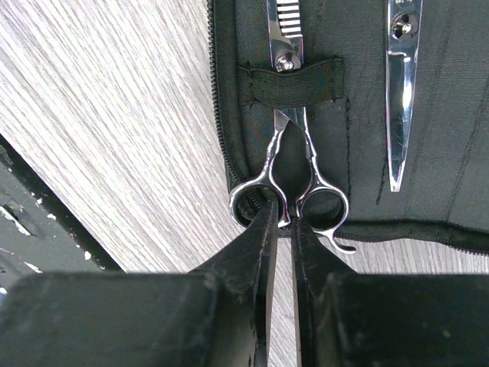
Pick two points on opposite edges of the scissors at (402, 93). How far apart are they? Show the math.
Real size ≈ 1.1 cm
Opposite edges: (386, 93), (413, 94)
Size in the image = √((413 − 386)² + (94 − 93)²) = 27 px
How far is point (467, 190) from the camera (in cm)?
15.5
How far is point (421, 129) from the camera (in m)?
0.140
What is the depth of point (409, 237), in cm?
16.8
